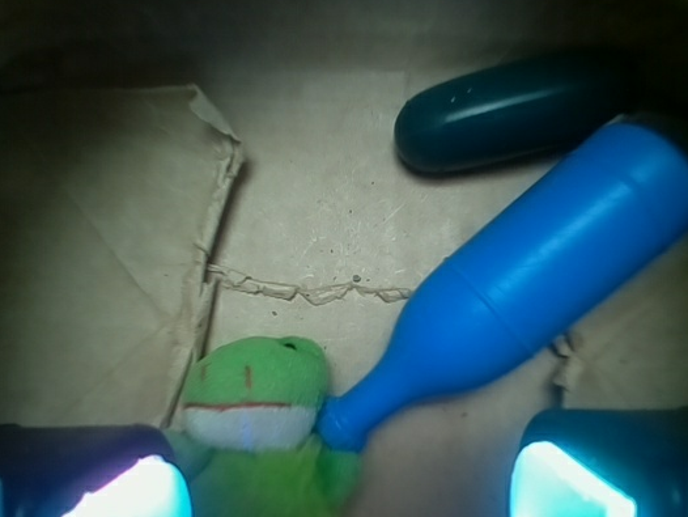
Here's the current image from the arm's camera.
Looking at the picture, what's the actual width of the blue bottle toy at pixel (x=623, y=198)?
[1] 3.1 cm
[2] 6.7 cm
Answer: [1]
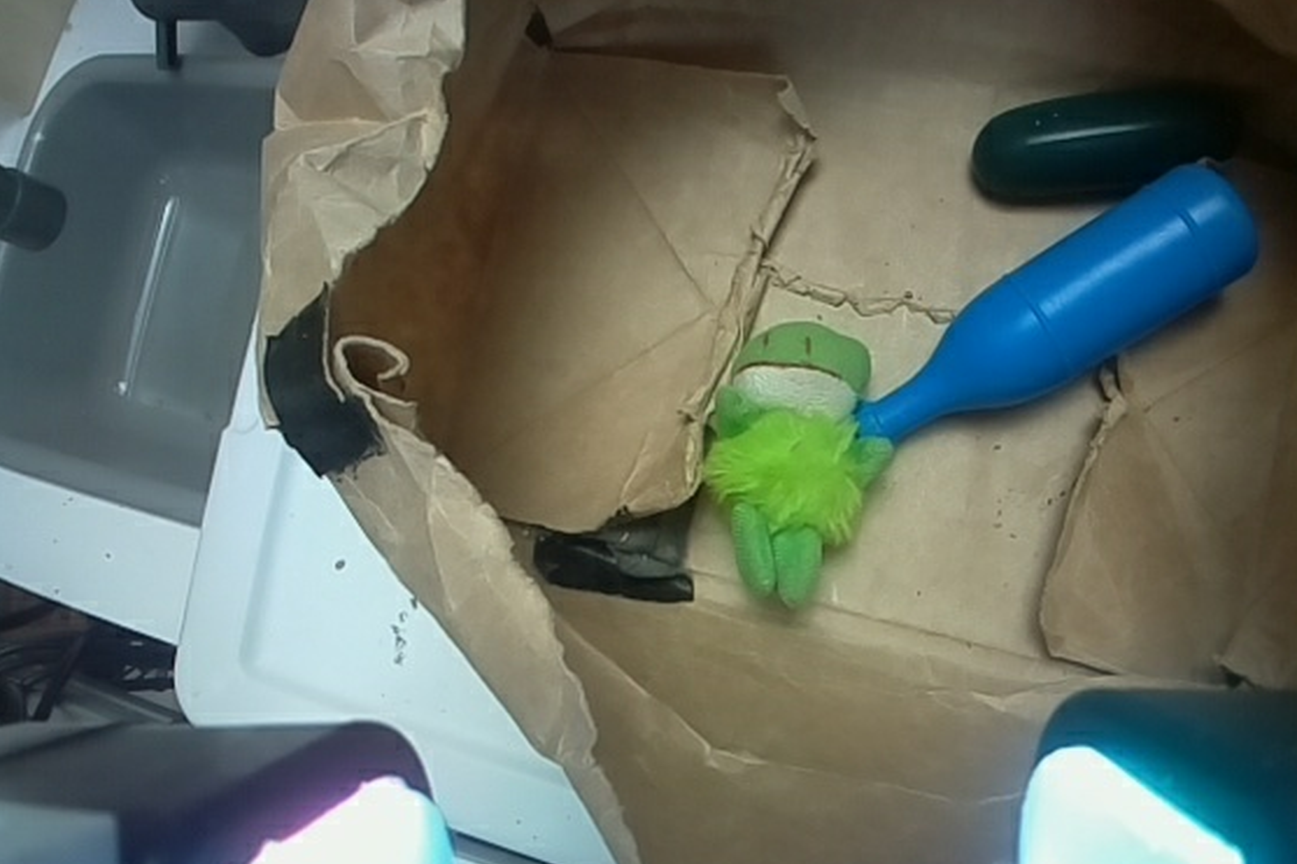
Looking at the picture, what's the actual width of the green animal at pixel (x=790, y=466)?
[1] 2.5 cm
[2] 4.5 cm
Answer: [2]
